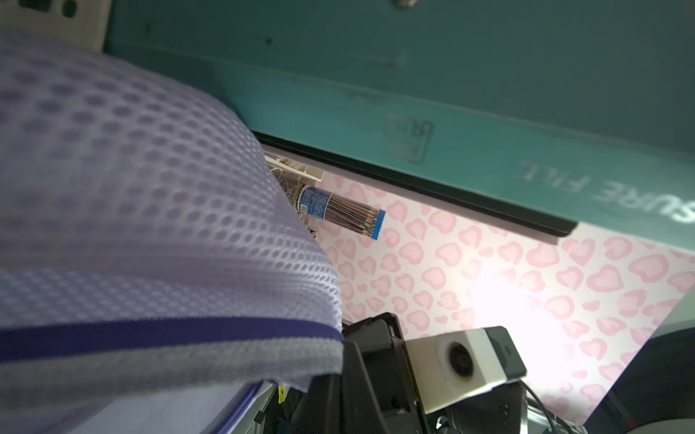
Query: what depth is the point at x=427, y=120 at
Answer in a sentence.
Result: I'd estimate 6.4 centimeters.
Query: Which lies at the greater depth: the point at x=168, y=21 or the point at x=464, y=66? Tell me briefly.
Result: The point at x=168, y=21, by depth.
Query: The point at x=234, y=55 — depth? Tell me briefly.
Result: 8.0 centimeters, roughly.
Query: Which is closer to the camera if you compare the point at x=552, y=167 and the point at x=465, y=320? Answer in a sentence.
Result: The point at x=552, y=167 sits closer.
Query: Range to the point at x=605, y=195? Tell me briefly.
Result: Depth: 5.8 centimeters.
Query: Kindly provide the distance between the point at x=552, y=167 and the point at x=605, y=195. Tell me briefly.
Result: Best guess: 1.4 centimeters.
